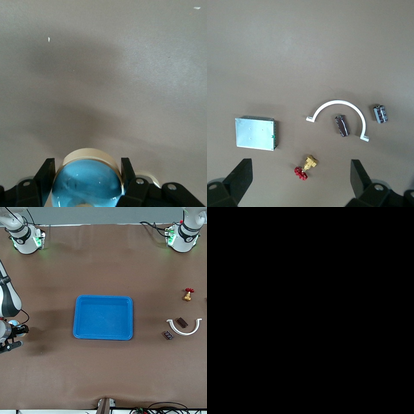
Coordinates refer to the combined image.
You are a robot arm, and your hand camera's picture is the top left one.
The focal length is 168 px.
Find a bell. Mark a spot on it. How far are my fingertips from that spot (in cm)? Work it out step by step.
Where the fingertips would meet: at (87, 165), depth ≈ 16.4 cm
Bell: at (87, 181), depth ≈ 12.0 cm
Ahead = object depth - fingertip depth = 12.0 - 16.4 = -4.4 cm
Right of the fingertips ≈ 0.3 cm
Down from the fingertips ≈ -0.4 cm
Straight-line distance = sqrt(ahead^2 + right^2 + down^2) = sqrt((-4.4)^2 + 0.3^2 + (-0.4)^2) = 4.4 cm
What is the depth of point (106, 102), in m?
0.209
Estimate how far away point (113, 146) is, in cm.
22.3
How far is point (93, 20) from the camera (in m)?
0.186
